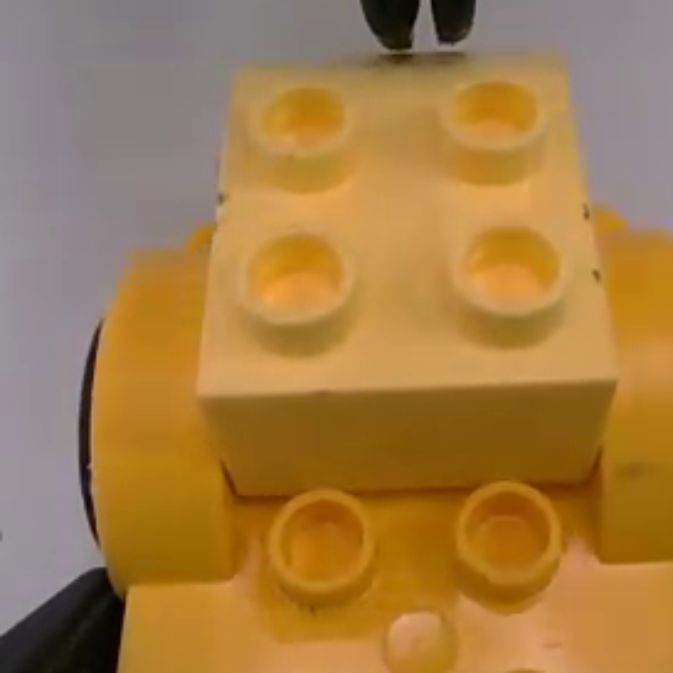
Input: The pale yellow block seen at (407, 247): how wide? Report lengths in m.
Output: Roughly 0.033 m.
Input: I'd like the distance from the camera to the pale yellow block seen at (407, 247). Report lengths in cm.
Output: Roughly 8.2 cm.
